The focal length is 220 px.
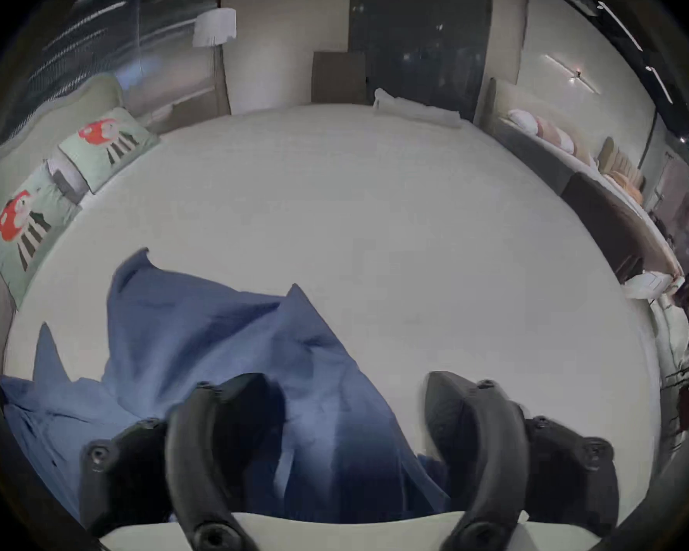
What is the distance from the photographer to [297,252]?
7.81 inches

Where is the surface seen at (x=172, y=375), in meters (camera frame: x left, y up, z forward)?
(0.154, -0.088, 0.144)

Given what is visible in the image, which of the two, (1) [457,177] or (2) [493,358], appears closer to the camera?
(2) [493,358]

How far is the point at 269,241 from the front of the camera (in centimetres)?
20.8

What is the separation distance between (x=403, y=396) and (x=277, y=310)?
0.429ft

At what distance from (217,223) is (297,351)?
17.6 cm

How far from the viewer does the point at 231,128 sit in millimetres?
566

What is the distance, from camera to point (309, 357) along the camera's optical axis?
6.79 inches

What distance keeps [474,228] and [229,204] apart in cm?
30.7

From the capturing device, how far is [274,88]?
5.580ft

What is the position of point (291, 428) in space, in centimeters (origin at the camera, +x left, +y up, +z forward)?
(4.0, -11.2, 13.4)

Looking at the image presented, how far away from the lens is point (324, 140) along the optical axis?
15.94 inches

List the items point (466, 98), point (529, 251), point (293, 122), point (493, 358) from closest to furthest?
point (493, 358)
point (529, 251)
point (293, 122)
point (466, 98)

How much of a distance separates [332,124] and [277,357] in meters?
0.578

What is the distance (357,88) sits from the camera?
115.9cm

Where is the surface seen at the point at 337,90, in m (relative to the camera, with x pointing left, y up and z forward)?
(0.061, 1.282, 1.172)

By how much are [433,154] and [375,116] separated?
0.356 m

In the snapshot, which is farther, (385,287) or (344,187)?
(344,187)

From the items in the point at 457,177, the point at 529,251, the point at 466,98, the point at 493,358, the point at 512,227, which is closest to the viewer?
the point at 493,358

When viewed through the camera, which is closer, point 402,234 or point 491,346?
point 491,346

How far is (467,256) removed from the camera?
0.652 ft

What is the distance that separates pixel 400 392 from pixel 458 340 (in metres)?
0.060

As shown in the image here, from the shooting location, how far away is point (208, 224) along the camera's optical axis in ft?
0.751
